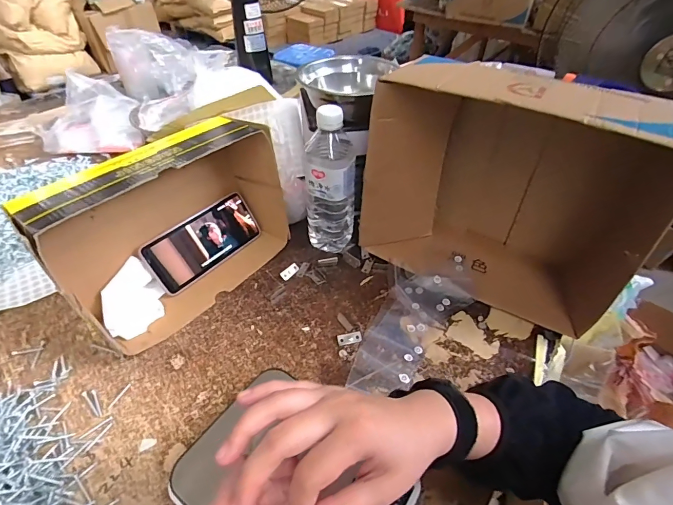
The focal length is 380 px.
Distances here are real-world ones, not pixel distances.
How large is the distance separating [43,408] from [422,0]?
204.4cm

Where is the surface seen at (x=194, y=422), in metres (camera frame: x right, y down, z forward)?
(-0.149, 0.179, 0.405)

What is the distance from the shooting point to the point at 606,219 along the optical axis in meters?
0.419

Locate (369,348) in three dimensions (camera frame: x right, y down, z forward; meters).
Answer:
(0.042, 0.120, 0.468)

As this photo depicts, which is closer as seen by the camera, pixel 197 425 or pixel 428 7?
pixel 197 425

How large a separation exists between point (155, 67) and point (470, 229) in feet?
2.555

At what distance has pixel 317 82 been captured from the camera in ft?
1.838

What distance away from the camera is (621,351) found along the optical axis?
0.857 metres

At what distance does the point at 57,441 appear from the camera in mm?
391

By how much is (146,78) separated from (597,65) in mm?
1021

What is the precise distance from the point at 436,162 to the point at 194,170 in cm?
34.0

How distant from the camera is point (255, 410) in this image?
0.242m

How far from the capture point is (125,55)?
851 millimetres

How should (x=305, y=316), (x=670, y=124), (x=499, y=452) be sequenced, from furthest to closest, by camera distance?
1. (x=305, y=316)
2. (x=670, y=124)
3. (x=499, y=452)

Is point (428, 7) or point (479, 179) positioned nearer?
point (479, 179)

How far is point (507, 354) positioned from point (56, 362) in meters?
0.536

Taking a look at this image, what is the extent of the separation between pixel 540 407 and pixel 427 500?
0.456 ft

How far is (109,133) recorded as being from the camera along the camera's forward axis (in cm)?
79.5

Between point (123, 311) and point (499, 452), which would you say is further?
point (123, 311)

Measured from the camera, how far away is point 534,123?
0.441m

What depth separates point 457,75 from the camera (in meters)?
0.413

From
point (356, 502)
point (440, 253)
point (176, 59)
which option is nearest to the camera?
point (356, 502)

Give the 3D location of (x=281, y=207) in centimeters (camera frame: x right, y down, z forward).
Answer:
(-7.9, -6.6, 55.8)
